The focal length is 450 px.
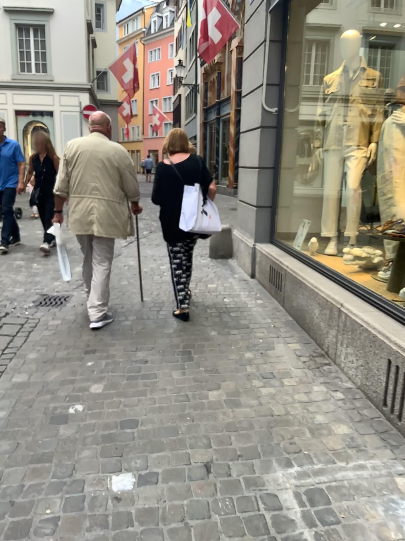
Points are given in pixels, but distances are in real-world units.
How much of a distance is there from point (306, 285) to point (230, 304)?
86 cm

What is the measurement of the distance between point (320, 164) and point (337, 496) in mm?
3647

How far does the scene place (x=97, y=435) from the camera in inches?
86.5

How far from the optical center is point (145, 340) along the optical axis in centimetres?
333

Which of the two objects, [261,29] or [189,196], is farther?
[261,29]

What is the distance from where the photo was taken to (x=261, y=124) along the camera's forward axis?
15.6 feet

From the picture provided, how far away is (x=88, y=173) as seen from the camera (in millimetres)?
3459

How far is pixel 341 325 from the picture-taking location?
9.37 feet

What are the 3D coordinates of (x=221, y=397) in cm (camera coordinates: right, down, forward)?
(11, 74, 252)

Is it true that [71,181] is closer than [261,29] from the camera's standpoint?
Yes

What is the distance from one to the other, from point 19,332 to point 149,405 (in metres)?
1.61

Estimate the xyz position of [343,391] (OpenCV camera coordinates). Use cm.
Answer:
(80, 71, 256)

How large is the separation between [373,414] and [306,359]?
68 cm

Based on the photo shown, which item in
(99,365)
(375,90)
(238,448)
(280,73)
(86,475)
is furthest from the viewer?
(280,73)

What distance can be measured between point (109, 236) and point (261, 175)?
6.61ft

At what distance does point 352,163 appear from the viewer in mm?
3779

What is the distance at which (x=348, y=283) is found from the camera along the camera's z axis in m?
3.19

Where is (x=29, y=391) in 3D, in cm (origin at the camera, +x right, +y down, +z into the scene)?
(-100, 74, 264)

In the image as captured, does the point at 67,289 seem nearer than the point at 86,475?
No

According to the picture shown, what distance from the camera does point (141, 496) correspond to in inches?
70.8

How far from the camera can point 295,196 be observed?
479 centimetres

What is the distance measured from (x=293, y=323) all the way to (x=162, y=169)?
163 centimetres

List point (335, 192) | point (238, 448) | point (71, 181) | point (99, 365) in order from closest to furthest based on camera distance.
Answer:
1. point (238, 448)
2. point (99, 365)
3. point (71, 181)
4. point (335, 192)
